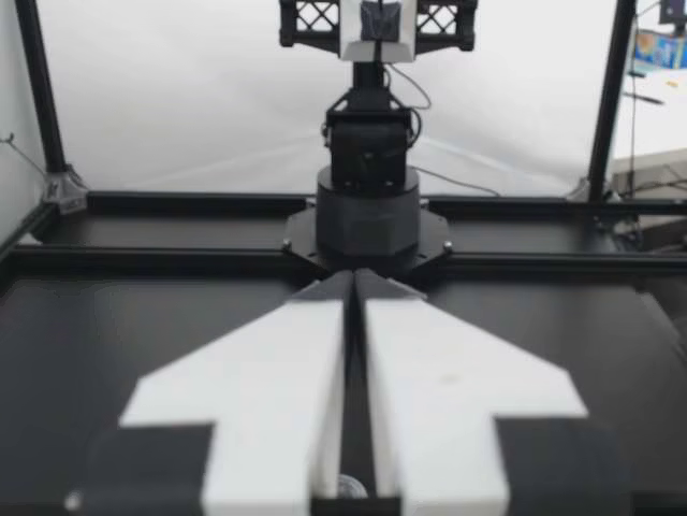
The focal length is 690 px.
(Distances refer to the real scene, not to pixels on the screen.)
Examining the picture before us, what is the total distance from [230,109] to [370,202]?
1.058 feet

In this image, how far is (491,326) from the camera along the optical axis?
683mm

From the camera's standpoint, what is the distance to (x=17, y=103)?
0.834 metres

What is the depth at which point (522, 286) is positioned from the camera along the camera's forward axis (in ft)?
2.473

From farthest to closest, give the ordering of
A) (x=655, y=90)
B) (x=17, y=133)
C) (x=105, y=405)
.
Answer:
(x=655, y=90), (x=17, y=133), (x=105, y=405)

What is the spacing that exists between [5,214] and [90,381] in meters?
0.323

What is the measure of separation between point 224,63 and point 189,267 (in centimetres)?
30.0

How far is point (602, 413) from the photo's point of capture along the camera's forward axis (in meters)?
0.569

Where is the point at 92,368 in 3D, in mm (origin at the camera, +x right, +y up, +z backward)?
(-246, -103, -619)

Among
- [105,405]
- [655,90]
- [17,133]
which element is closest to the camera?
[105,405]

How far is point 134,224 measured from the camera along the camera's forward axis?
2.910ft

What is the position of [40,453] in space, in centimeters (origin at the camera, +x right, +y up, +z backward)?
(-24.9, -15.3, -52.4)

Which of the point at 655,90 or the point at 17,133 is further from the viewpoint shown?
the point at 655,90

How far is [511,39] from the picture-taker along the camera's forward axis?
0.893m

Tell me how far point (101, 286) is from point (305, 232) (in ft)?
0.772

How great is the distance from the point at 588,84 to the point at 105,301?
65.7 cm

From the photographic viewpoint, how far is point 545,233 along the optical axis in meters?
0.869

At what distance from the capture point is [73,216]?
0.909 m

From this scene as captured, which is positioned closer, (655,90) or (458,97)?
(458,97)

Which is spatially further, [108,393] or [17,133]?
[17,133]

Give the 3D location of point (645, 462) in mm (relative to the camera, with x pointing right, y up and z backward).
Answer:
(213, -158, -518)

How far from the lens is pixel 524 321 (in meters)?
0.692

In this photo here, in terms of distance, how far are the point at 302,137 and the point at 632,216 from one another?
0.469 meters
